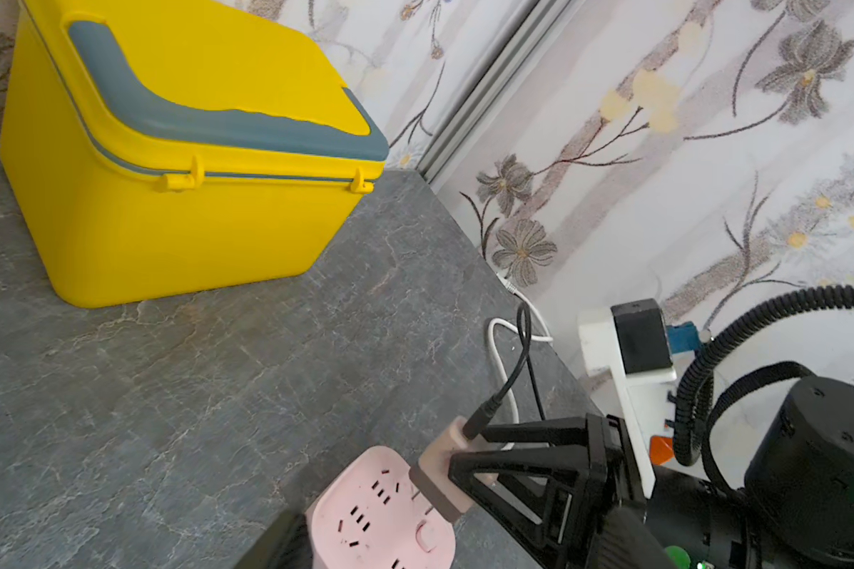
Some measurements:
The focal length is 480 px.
Prompt: Which way, and how far, should the hand shift sideways to be centered on the pink power strip seen at (x=383, y=542)? Measure in centimeters.
Response: 4.4 cm to the left

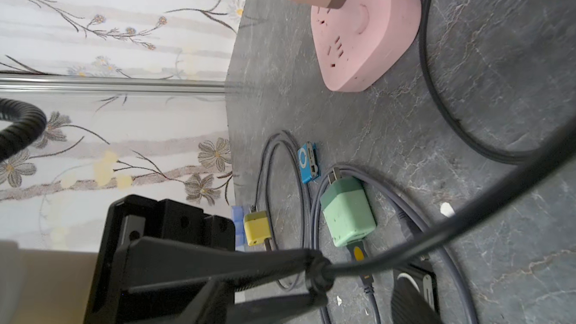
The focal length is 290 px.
Prompt: Which way, and how far, should the hand shift sideways to be centered on the pink power strip seen at (x=363, y=34)? Measure in centimeters.
Response: 4.0 cm to the right

